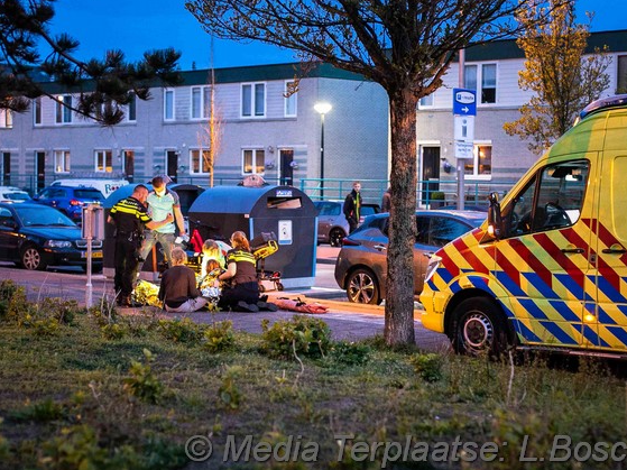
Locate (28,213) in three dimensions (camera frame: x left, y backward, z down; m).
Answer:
(6.82, -24.17, -0.51)

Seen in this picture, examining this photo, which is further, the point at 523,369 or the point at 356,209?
the point at 356,209

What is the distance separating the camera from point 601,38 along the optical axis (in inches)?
1427

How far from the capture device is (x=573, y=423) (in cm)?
614

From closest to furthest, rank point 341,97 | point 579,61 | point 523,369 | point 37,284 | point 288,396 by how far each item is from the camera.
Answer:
point 288,396
point 523,369
point 37,284
point 579,61
point 341,97

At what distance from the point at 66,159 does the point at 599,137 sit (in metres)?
50.9

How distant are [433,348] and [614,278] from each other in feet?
8.30

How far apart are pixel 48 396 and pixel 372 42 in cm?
490

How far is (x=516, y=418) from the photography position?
221 inches

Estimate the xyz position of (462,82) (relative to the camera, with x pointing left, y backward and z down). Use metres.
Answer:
(-3.28, -22.42, -3.36)

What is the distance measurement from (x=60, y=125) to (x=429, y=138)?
25324mm

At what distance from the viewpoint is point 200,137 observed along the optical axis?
49290 millimetres

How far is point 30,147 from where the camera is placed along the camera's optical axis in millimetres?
58998

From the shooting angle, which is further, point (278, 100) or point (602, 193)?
point (278, 100)

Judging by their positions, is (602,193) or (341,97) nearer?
(602,193)

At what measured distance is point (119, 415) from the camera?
6258 mm

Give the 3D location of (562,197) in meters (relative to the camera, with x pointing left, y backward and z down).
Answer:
(-2.45, -10.07, -0.37)

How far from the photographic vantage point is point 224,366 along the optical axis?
27.3 ft

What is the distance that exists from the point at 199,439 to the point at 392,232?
15.9 feet

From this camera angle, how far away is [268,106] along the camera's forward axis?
1877 inches

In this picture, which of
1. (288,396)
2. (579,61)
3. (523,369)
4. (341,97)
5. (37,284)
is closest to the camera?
(288,396)

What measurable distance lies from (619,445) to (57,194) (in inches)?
1556

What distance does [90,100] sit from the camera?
12.2 meters
